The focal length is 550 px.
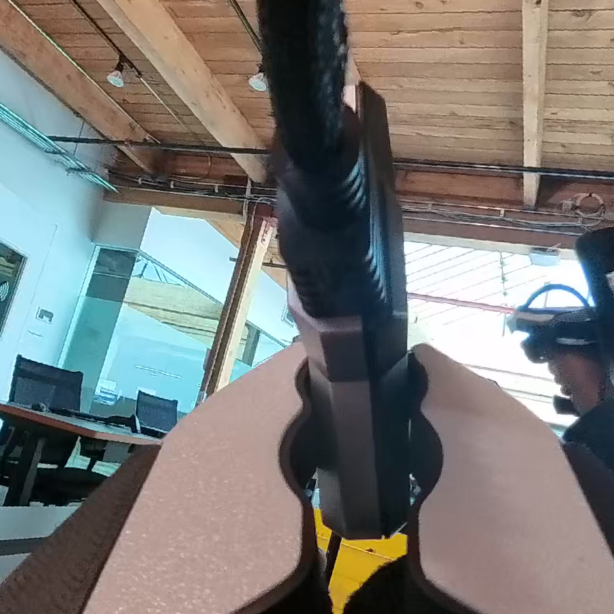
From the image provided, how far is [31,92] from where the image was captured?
5377 millimetres

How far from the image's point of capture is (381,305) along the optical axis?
0.304 feet

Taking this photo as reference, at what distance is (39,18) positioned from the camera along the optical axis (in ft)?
15.419

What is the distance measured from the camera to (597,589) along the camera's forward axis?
6.0cm

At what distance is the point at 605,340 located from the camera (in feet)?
1.610

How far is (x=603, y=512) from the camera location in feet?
0.236
